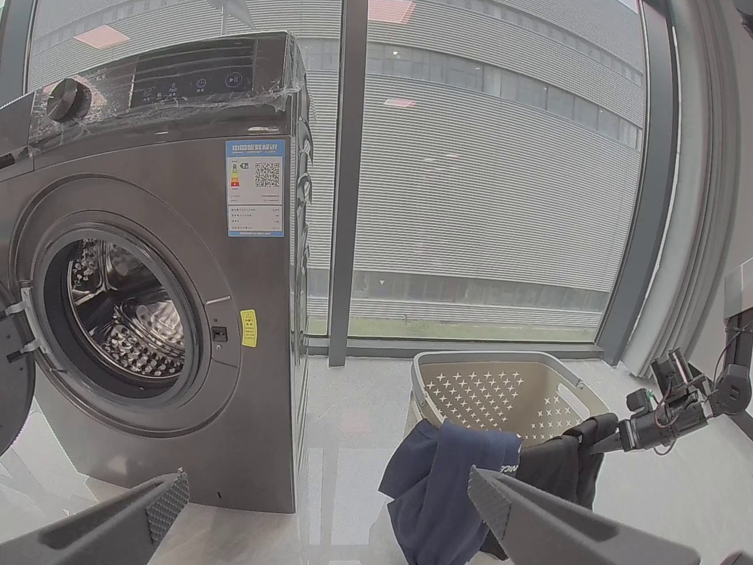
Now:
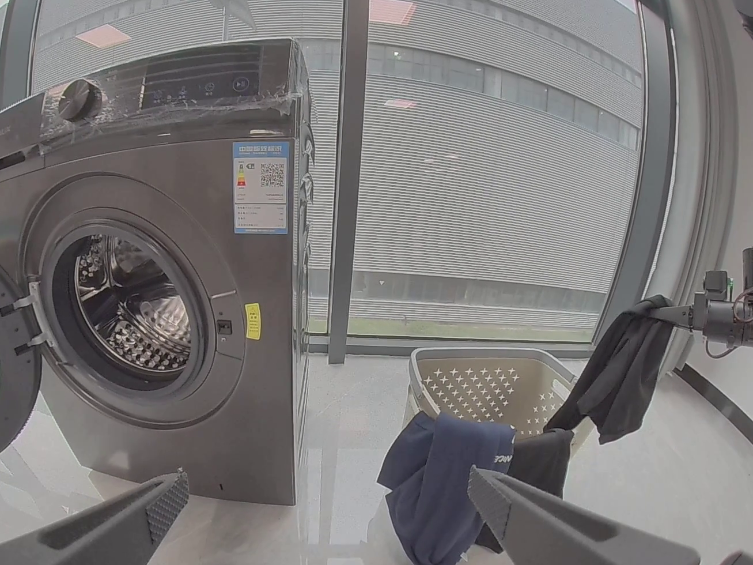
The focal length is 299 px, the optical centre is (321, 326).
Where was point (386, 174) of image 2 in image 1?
[387, 172]
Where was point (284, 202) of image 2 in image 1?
[280, 203]
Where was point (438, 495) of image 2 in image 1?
[441, 505]
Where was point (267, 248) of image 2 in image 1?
[262, 251]
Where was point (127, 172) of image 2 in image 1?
[116, 173]
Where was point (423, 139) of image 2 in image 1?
[424, 138]
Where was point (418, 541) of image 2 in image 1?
[421, 551]
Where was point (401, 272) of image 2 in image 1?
[402, 273]
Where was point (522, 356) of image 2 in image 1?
[526, 359]
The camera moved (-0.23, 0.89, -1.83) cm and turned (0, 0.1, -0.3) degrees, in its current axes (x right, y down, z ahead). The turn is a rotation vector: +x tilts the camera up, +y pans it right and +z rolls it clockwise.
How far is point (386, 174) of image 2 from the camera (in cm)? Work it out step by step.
In image 1: (387, 172)
Lens distortion: too large to triangulate
Estimated depth ≈ 103.2 cm
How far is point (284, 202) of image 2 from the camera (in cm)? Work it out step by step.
In image 1: (280, 203)
Lens distortion: small
With the camera's turn undone = (280, 203) rotated by (0, -0.1, 0.3) degrees = (280, 203)
Disparity in x = 280 - 284 = -4 px, too small to triangulate
Estimated depth ≈ 34.1 cm
